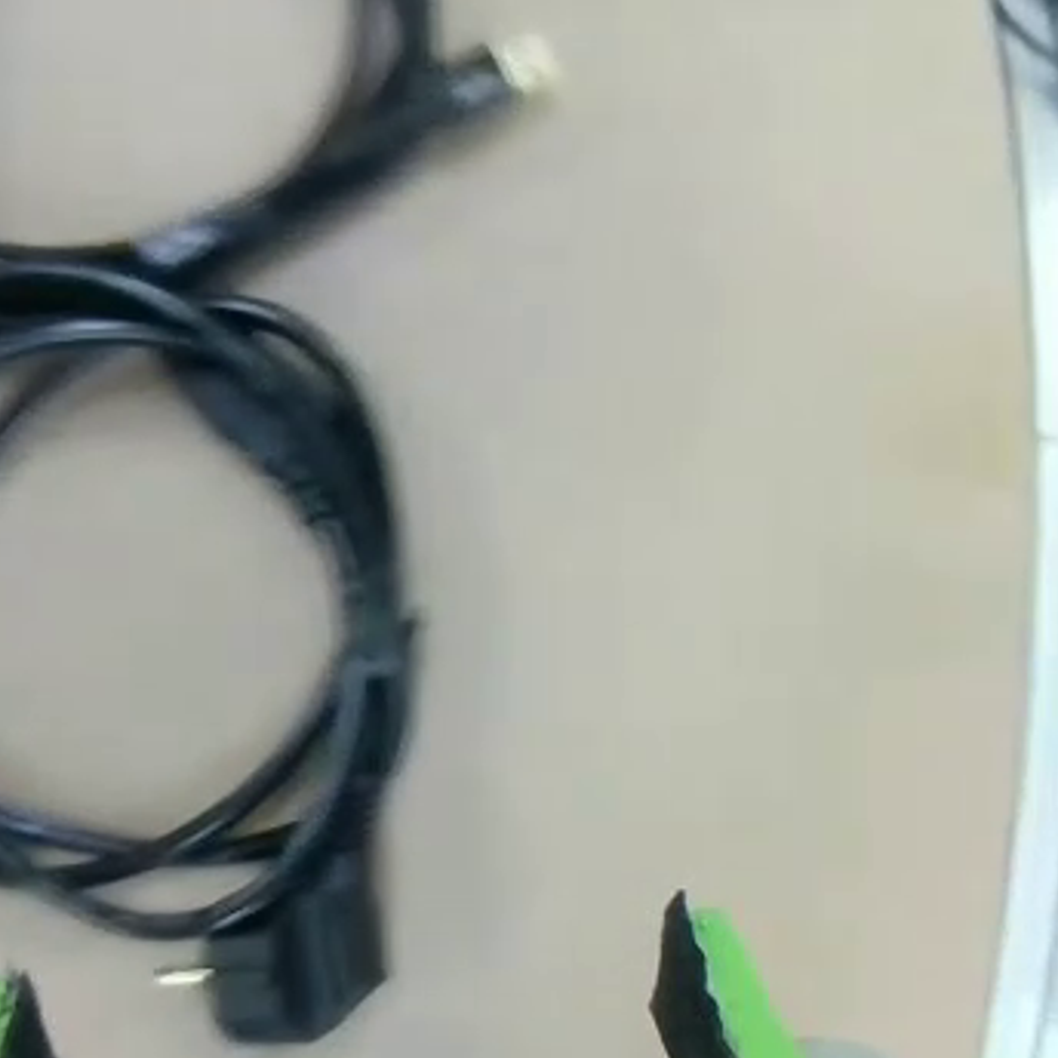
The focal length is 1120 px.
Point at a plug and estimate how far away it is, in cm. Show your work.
Pixel: (296, 967)
Edge pixels: (216, 1021), (377, 913)
Apparent size = √((377 - 216)² + (1021 - 913)²) = 194 px
Actual size ≈ 4.5 cm
Depth = focal length · actual size / apparent size = 1120 · 4.5 / 194 = 26.0 cm
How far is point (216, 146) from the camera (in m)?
0.253
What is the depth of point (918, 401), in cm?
24.7
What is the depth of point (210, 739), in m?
0.272
